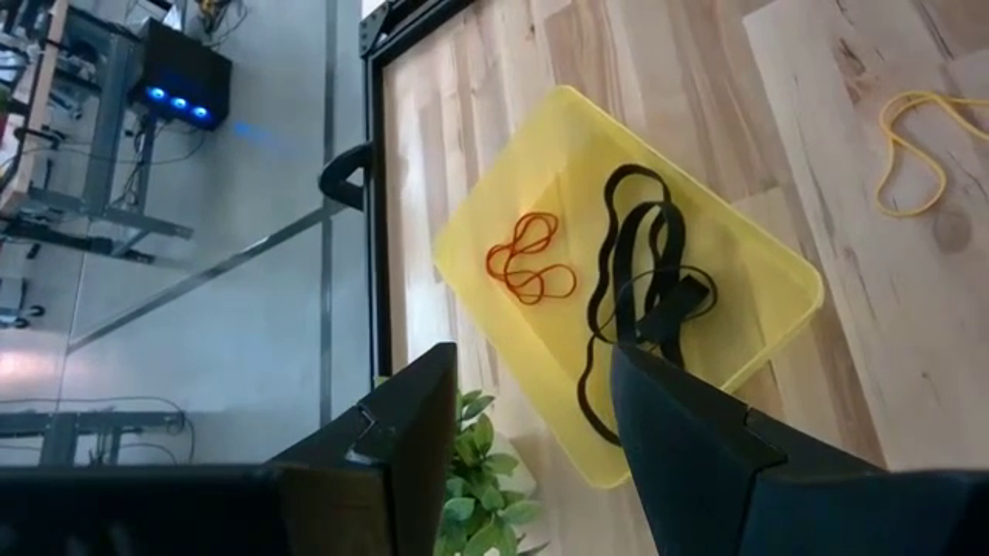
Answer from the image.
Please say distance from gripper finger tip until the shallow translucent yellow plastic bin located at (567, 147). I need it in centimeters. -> 36.1 cm.
